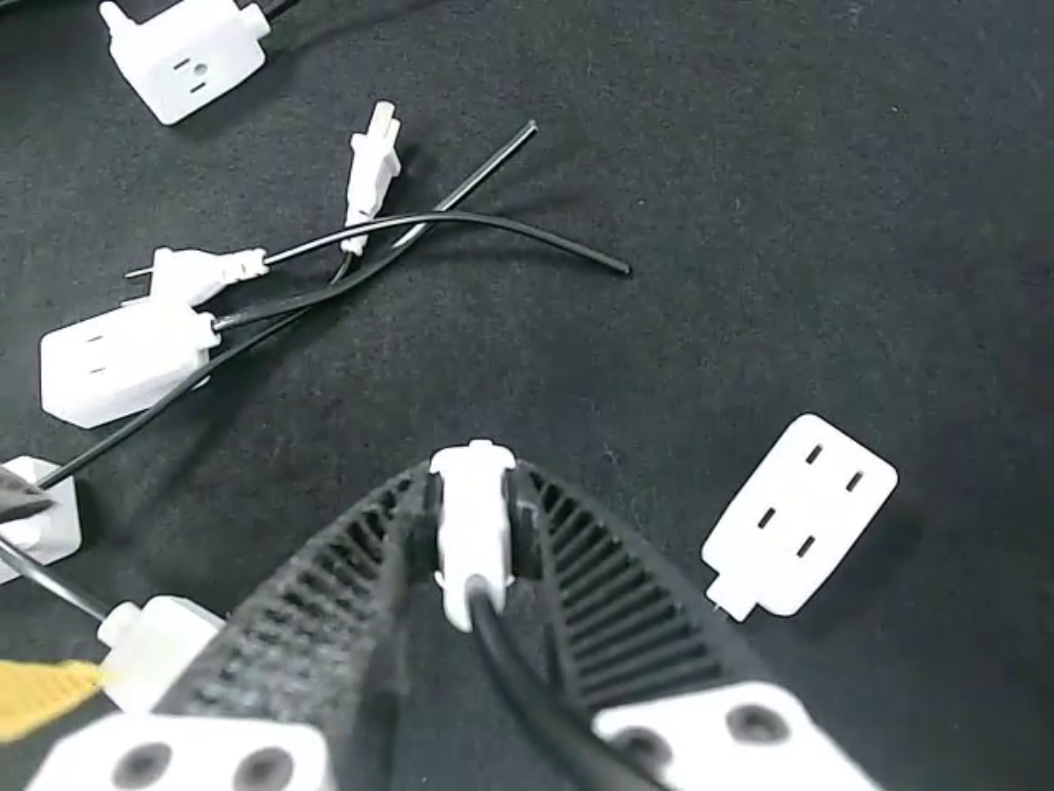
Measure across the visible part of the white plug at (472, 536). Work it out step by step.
True size ≈ 1.2 cm
Edges: (437, 536), (511, 536)
Size in the image = 511 - 437 = 74 px
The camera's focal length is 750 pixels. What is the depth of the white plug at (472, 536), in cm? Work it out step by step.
Depth = focal length × true size / size in the image = 750 × 1.2 / 74 = 12.2 cm
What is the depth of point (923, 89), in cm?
25.9
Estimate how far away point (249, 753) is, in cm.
7.3
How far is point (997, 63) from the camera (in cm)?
25.9
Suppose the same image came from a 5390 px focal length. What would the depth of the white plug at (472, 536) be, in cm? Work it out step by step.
Depth = focal length × true size / size in the image = 5390 × 1.2 / 74 = 87.4 cm
